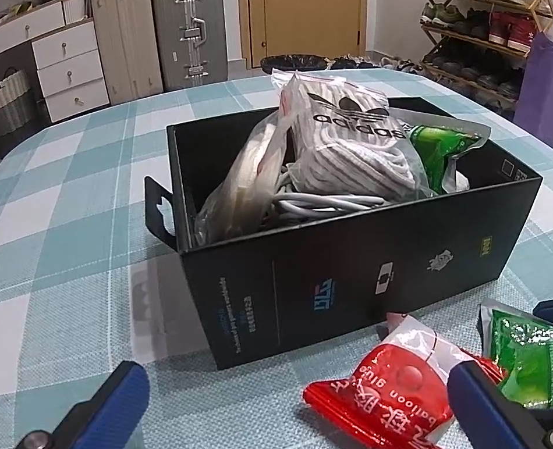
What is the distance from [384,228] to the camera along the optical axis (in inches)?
5.13

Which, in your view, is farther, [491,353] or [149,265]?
[149,265]

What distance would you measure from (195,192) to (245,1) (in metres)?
2.285

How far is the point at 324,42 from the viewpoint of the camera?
2346 millimetres

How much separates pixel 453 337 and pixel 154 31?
6.185ft

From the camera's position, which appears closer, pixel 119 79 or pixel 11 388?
pixel 11 388

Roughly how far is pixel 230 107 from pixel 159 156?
0.138 metres

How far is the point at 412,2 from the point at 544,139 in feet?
4.339

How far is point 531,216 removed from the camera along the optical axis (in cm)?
24.1

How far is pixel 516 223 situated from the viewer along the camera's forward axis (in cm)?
16.0

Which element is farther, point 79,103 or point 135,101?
point 79,103

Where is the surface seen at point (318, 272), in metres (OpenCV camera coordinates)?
(0.016, 0.018, 0.133)

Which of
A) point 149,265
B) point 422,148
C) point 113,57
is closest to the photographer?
point 422,148

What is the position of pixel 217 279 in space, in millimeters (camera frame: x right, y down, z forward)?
(-20, 18, 119)

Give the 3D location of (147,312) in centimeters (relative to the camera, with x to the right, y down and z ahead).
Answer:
(-7.1, 4.7, 18.3)

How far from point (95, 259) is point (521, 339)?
0.257 meters

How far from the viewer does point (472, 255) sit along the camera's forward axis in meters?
0.162

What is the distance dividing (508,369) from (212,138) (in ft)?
0.655

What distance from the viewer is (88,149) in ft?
1.210

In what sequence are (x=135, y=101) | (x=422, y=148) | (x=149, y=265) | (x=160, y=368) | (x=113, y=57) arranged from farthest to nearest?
(x=113, y=57) → (x=135, y=101) → (x=149, y=265) → (x=422, y=148) → (x=160, y=368)

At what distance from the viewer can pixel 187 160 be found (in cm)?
20.9

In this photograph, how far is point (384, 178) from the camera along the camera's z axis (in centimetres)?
14.4

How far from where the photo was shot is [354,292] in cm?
14.8
